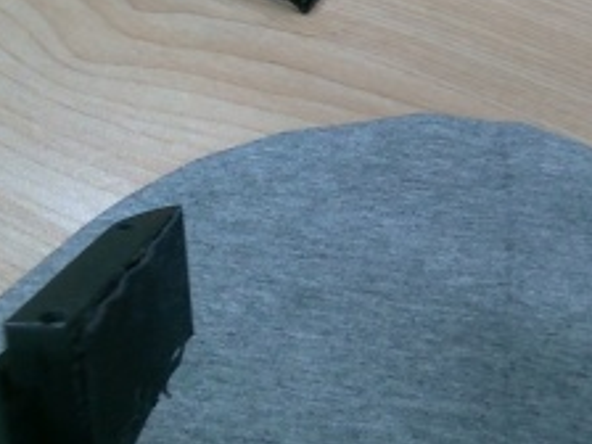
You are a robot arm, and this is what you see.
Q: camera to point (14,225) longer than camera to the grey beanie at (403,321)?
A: Yes
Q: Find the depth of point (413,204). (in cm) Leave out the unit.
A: 14
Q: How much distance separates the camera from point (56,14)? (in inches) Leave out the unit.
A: 7
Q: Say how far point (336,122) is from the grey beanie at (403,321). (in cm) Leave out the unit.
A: 6
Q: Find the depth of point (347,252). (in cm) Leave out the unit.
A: 14
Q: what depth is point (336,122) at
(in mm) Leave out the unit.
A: 162
